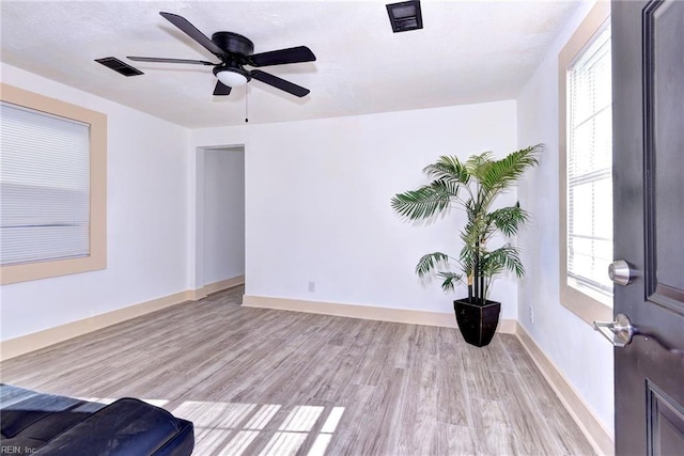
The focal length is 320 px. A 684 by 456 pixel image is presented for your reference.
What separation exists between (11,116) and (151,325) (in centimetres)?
233

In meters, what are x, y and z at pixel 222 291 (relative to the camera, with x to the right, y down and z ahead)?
(-1.98, 1.05, 5.37)

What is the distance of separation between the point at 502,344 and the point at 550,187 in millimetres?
1553

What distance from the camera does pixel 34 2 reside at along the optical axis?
1.92 meters

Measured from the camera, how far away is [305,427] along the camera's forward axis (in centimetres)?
187

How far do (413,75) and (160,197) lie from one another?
11.4 ft

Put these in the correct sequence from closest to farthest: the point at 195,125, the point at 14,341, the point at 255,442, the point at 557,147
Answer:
1. the point at 255,442
2. the point at 557,147
3. the point at 14,341
4. the point at 195,125

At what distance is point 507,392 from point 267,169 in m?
3.61

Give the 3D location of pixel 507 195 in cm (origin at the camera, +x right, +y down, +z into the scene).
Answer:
(175, -34, 342)

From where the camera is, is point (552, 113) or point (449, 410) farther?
point (552, 113)

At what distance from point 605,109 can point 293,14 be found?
1.83m

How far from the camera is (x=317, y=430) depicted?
1839 millimetres

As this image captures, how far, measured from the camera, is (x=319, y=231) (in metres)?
4.14

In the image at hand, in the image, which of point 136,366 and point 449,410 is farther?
point 136,366

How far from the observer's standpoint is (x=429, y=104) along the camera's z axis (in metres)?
3.56

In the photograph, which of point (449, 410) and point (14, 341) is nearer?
point (449, 410)

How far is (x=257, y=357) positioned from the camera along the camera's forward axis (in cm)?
281

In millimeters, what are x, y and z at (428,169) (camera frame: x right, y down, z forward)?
(969, -662, 3643)

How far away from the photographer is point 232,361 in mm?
2717

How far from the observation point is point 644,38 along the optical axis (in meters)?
0.75

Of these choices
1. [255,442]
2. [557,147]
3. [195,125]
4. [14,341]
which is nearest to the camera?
[255,442]

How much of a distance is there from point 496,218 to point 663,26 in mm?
2296

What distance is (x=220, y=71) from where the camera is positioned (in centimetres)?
220
